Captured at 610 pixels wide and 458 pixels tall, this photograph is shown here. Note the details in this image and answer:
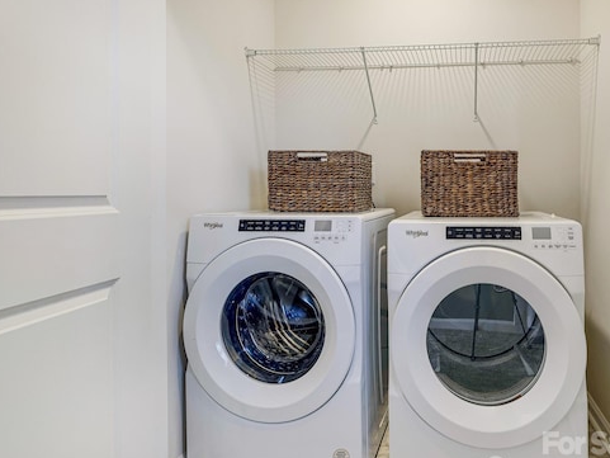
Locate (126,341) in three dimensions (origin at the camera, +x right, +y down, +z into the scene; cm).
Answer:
(-33, 21, 114)

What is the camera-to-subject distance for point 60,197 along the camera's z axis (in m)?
0.95

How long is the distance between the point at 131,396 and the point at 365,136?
2.15 metres

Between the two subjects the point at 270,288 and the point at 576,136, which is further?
the point at 576,136

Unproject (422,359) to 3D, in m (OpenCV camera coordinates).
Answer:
(0.35, 0.39, 1.92)

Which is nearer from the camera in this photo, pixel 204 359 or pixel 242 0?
pixel 204 359

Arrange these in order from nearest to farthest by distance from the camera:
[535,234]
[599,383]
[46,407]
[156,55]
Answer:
[46,407] → [156,55] → [535,234] → [599,383]

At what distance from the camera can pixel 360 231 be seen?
2.01 metres

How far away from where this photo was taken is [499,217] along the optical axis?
2206 mm

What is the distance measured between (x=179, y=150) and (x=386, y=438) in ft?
4.52

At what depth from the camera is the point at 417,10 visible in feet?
9.84

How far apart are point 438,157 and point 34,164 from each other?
1655 mm

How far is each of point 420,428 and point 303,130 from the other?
1673 millimetres

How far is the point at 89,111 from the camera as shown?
102 centimetres

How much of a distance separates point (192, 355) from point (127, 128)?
3.47ft

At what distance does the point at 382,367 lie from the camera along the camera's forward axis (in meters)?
2.42

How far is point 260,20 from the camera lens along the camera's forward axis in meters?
2.94

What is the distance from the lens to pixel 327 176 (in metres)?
2.33

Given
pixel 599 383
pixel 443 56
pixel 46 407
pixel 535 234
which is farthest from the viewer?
pixel 443 56

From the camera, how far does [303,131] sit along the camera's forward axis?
3131mm

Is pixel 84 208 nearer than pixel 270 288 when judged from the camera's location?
Yes

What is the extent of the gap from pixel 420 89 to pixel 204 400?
179cm

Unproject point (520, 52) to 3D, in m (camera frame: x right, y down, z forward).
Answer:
(0.97, -0.80, 2.92)
